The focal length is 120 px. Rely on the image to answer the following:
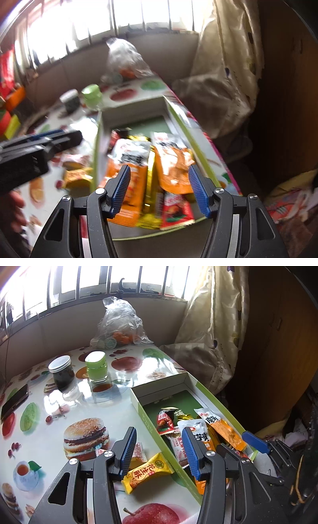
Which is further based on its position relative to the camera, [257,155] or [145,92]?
[257,155]

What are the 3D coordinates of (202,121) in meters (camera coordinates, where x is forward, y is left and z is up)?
(0.544, -0.203, 0.066)

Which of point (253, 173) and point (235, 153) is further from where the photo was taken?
point (253, 173)

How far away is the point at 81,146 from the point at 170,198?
0.213 m

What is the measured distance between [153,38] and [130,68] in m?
0.249

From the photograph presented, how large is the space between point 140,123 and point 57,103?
530 mm

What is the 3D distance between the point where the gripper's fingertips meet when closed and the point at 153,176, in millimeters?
22

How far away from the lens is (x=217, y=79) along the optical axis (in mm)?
462

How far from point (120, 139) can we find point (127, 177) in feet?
0.310

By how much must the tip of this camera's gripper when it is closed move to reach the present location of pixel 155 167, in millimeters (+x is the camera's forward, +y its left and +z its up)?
(22, 5, -4)

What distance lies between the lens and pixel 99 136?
204 millimetres

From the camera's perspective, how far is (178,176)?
13.3 cm

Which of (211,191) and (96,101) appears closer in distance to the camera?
(211,191)

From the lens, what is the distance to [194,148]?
0.165m

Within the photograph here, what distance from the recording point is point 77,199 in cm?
6.5

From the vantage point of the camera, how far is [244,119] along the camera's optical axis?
427 millimetres

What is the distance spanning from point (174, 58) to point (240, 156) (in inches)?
25.35

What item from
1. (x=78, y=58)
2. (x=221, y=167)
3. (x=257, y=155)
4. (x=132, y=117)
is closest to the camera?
(x=221, y=167)

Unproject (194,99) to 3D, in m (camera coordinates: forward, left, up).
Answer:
(0.540, -0.167, 0.167)

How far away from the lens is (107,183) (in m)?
0.084

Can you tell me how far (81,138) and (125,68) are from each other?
41.4 cm

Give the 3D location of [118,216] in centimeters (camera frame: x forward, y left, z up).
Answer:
(10.3, 4.2, -8.6)

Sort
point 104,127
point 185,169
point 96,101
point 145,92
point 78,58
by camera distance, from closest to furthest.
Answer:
point 185,169
point 104,127
point 96,101
point 145,92
point 78,58

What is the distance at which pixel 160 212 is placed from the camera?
11.2 centimetres

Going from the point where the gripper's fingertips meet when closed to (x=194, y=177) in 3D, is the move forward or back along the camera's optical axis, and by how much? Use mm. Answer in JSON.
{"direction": "back", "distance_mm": 32}

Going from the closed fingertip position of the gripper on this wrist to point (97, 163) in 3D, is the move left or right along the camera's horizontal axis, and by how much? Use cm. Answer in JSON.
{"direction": "left", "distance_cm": 9.3}

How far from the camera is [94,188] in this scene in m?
0.131
